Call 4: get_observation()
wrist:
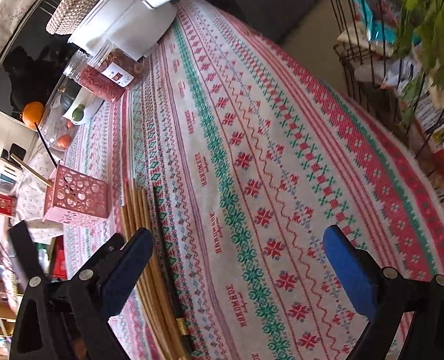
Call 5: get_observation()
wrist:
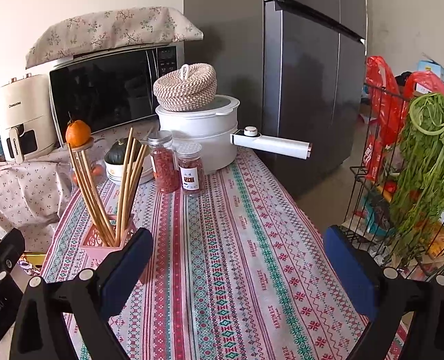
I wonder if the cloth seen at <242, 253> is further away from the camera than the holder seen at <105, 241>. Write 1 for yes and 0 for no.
1
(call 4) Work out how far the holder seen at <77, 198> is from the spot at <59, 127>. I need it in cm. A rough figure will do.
40
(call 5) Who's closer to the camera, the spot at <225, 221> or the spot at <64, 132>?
spot at <225, 221>
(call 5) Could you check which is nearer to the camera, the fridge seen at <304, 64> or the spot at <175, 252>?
spot at <175, 252>
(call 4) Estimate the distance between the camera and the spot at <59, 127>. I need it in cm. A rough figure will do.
49
